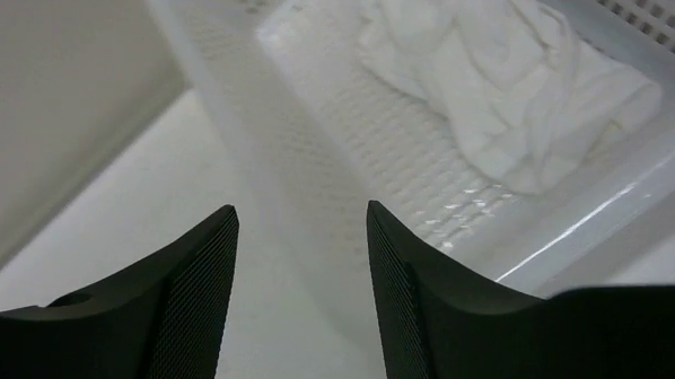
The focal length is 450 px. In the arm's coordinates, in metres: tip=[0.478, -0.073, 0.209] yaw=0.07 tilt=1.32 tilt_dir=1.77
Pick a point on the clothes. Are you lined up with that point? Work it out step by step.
Clothes: pixel (478, 73)
Where the gripper would land if it went straight down: (437, 281)
Gap right in the image ≈ 0.050 m
Gap up in the image ≈ 0.144 m
Image right, in the arm's axes = (cos(yaw), sin(yaw)) = (cos(0.07), sin(0.07)) = (0.998, 0.070)
Image up, in the arm's axes = (-sin(yaw), cos(yaw)) = (-0.070, 0.998)
Move = gap right × image right + gap up × image up = 0.050 × (0.998, 0.070) + 0.144 × (-0.070, 0.998) = (0.040, 0.147) m
Target = tip + move = (0.478, -0.073) + (0.040, 0.147) = (0.518, 0.074) m
Length of the move = √(0.040² + 0.147²) = 0.152 m
Lined up (within 0.02 m)? 0.152 ≥ 0.02, so no
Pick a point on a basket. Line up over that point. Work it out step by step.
Basket: pixel (207, 29)
Where the gripper would land if it went straight down: (437, 281)
Gap right in the image ≈ -0.136 m
Gap up in the image ≈ 0.196 m
Image right, in the arm's axes = (cos(yaw), sin(yaw)) = (cos(0.07), sin(0.07)) = (0.998, 0.070)
Image up, in the arm's axes = (-sin(yaw), cos(yaw)) = (-0.070, 0.998)
Move = gap right × image right + gap up × image up = -0.136 × (0.998, 0.070) + 0.196 × (-0.070, 0.998) = (-0.149, 0.186) m
Target = tip + move = (0.478, -0.073) + (-0.149, 0.186) = (0.329, 0.113) m
Length of the move = √((-0.149)² + 0.186²) = 0.238 m
Already lined up (within 0.02 m)? 0.238 ≥ 0.02, so no
